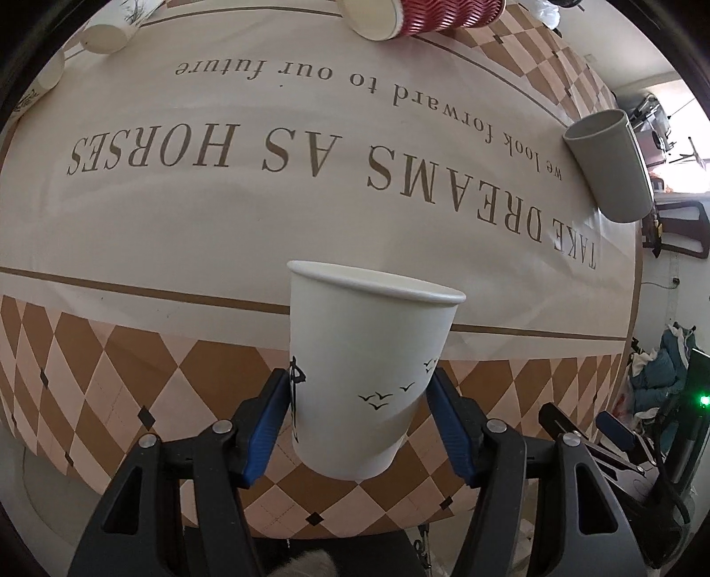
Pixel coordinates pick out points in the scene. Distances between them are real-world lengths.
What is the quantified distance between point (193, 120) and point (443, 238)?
6.89 inches

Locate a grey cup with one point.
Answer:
(610, 164)

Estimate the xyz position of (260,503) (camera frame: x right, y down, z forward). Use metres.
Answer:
(-0.073, 0.153, 0.153)

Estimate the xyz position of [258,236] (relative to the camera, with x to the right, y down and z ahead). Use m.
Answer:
(-0.053, -0.034, 0.136)

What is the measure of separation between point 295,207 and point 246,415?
4.21 inches

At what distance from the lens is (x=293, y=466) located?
0.156 m

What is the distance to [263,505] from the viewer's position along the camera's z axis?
15.4 cm

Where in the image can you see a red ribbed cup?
(425, 17)

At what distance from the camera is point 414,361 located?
0.086 metres

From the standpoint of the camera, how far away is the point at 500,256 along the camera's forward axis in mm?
175

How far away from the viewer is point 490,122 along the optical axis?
0.162 meters

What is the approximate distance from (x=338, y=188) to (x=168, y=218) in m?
0.099

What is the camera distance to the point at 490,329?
0.180m

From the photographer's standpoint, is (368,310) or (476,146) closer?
(368,310)

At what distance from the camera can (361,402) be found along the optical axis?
3.45 inches

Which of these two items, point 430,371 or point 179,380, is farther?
point 179,380

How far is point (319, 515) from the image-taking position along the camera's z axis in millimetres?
167

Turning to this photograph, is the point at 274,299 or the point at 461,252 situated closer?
the point at 274,299

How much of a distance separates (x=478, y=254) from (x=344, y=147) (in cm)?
11.0

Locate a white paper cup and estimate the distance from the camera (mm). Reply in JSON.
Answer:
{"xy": [368, 368], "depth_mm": 83}
